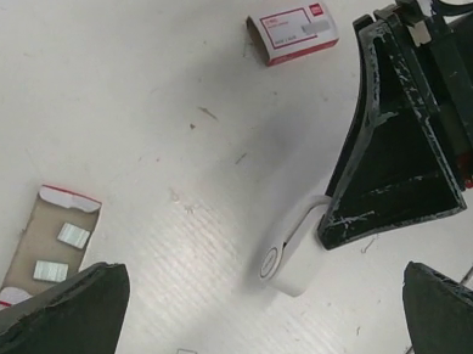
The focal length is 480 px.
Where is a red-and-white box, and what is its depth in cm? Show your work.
Pixel: (292, 32)
Opposite edges: (285, 6), (301, 56)
Size in pixels = sqrt((301 - 285)**2 + (56 - 6)**2) = 52 px
Actual size ~ 4.1 cm
Distance = focal length * actual size / size in pixels = 480 * 4.1 / 52 = 37.8 cm
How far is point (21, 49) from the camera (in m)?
0.314
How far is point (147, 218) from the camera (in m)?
0.319
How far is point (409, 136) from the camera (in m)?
0.232
